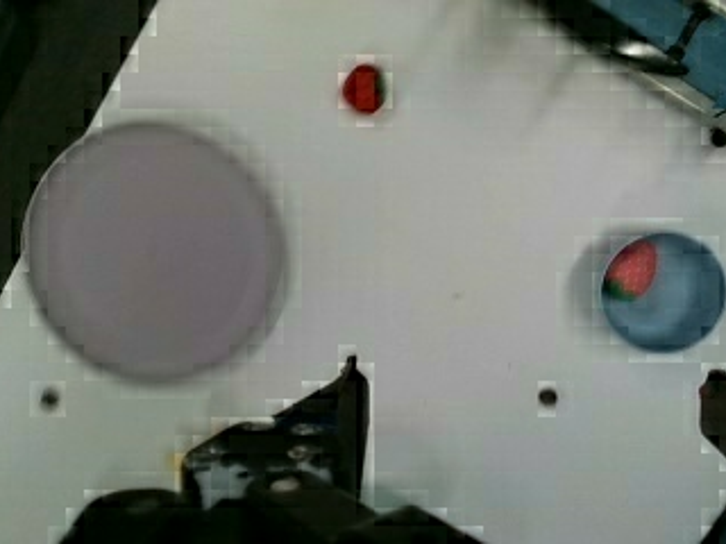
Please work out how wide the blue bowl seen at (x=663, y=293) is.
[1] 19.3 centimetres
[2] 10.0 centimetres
2

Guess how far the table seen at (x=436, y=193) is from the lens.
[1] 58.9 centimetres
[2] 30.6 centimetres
1

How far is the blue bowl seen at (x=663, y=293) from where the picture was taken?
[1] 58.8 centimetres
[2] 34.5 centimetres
1

